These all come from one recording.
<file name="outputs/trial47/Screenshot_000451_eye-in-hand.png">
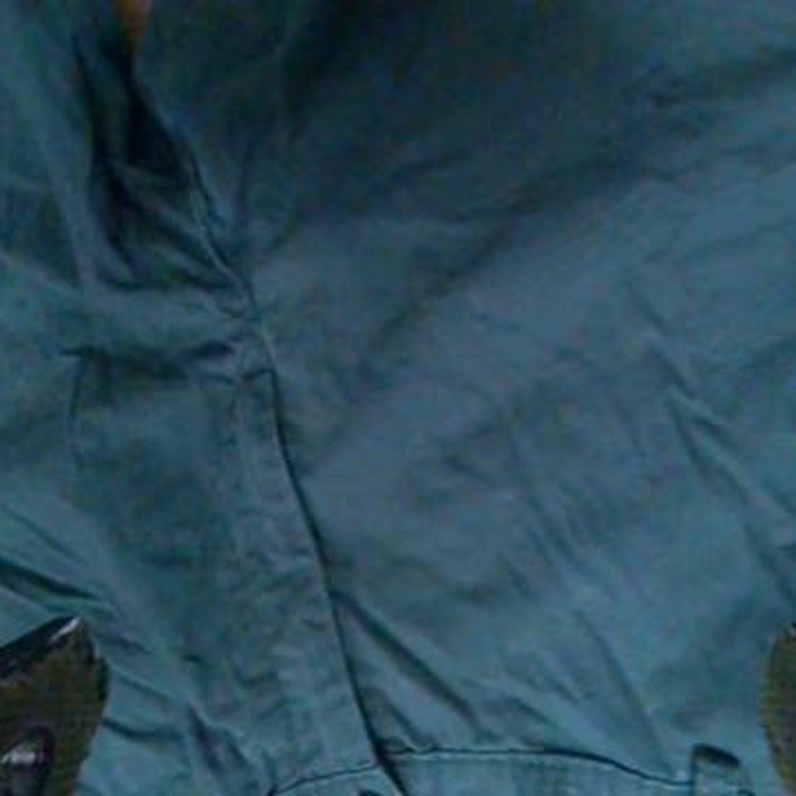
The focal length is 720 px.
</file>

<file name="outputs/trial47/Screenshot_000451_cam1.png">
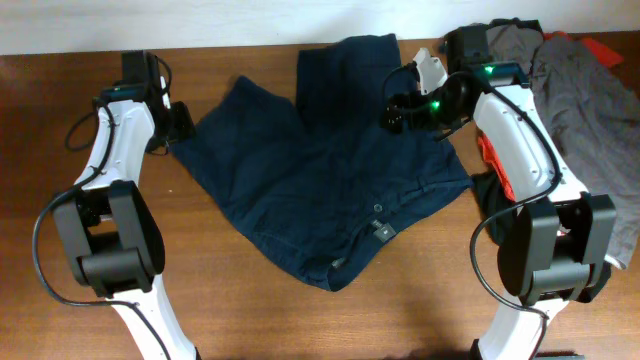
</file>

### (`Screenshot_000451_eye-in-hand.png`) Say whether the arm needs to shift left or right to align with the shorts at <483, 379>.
right

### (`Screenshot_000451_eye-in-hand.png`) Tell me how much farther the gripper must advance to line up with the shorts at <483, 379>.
15 cm

